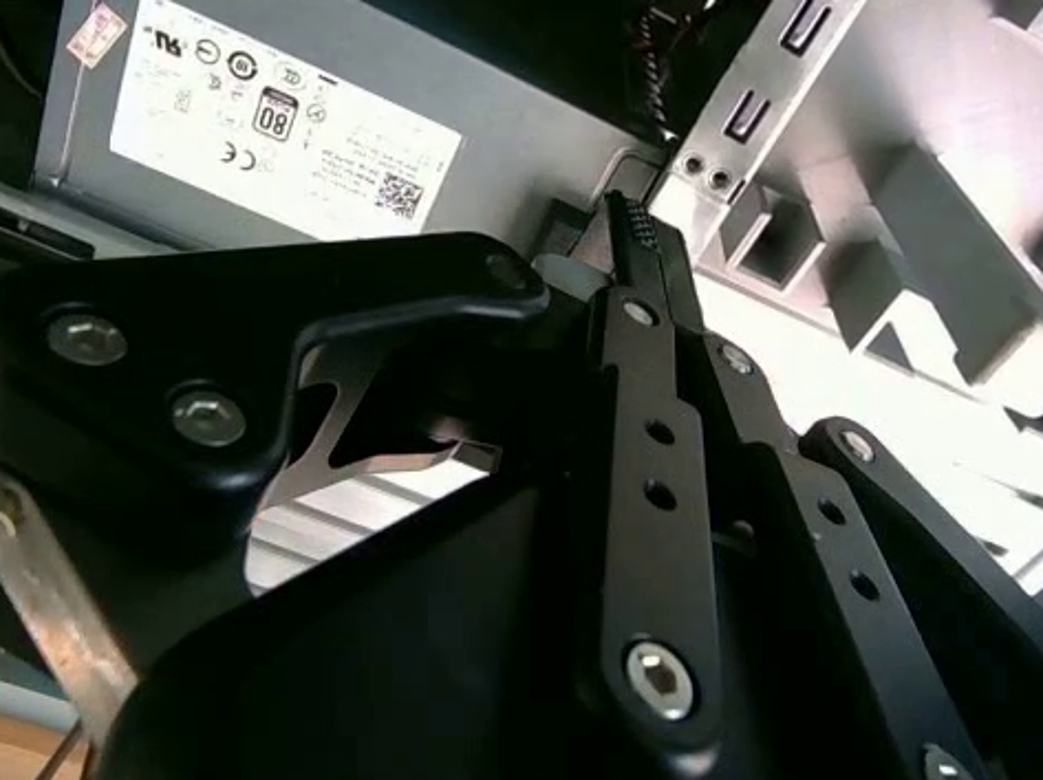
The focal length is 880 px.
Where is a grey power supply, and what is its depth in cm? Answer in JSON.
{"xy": [307, 53], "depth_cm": 19.9}
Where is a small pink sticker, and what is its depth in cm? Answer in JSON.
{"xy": [100, 31], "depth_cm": 19.7}
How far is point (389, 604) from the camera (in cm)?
6.9
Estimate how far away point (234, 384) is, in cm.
8.1
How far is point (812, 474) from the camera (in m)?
0.102
